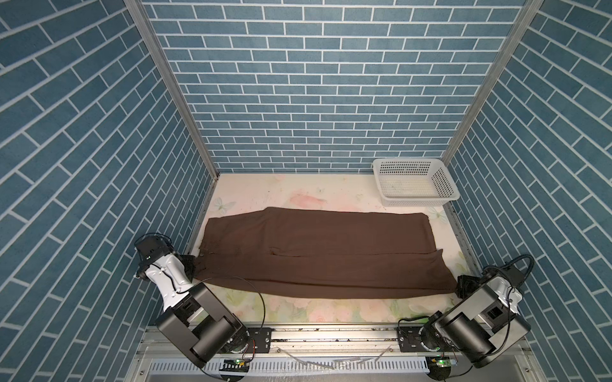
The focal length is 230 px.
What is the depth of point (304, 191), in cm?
115.8
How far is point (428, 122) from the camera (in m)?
1.034
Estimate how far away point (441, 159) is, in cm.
119.5
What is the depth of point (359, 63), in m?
0.845
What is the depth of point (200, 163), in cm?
114.3
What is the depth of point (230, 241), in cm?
95.6
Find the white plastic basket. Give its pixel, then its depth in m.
(401, 182), 1.200 m
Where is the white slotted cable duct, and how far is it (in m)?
(256, 366), 0.712 m
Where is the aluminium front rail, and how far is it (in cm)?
(147, 341), 75.7 cm
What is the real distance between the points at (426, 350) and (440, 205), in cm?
61.4
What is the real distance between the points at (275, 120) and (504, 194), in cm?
93.3
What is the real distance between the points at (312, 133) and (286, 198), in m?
0.332
